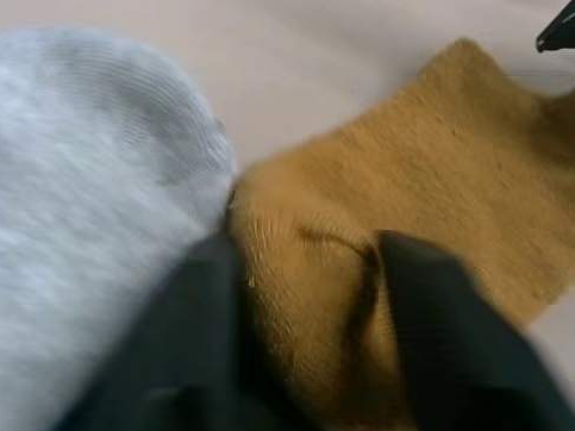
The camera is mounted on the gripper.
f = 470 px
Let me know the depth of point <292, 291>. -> Around 9.2cm
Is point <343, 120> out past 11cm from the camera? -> Yep
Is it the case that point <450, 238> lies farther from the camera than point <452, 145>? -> Nope
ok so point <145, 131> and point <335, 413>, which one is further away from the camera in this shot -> Point <145, 131>
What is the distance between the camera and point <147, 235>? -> Around 9.6cm
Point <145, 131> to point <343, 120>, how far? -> Around 6.4cm
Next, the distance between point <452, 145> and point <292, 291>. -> Around 10.1cm
